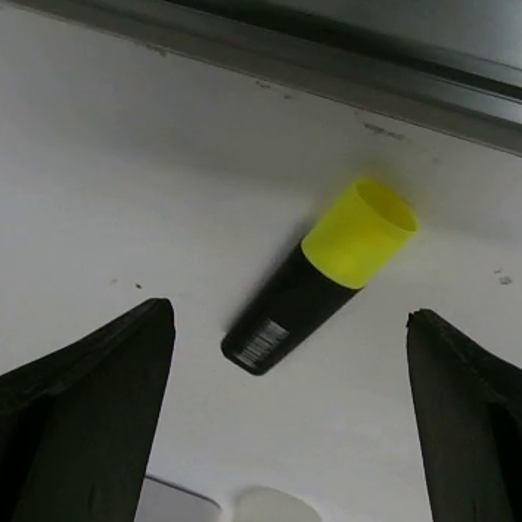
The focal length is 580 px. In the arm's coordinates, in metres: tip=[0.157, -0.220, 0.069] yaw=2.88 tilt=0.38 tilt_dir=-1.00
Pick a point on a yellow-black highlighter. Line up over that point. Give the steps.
Yellow-black highlighter: at (319, 280)
Going straight down, the gripper lands at: (335, 219)
Offset right in the image ≈ -0.004 m
Offset up in the image ≈ -0.026 m
Image right, in the arm's axes = (cos(yaw), sin(yaw)) = (cos(2.88), sin(2.88)) = (-0.966, 0.259)
Image up, in the arm's axes = (-sin(yaw), cos(yaw)) = (-0.259, -0.966)
Move = offset right · image right + offset up · image up = -0.004 · (-0.966, 0.259) + (-0.026) · (-0.259, -0.966) = (0.011, 0.024) m
Target = tip + move = (0.157, -0.220) + (0.011, 0.024) = (0.168, -0.196) m
Distance to move = √(0.011² + 0.024²) = 0.026 m
Lined up already (within 0.02 m)? 0.026 ≥ 0.02, so no
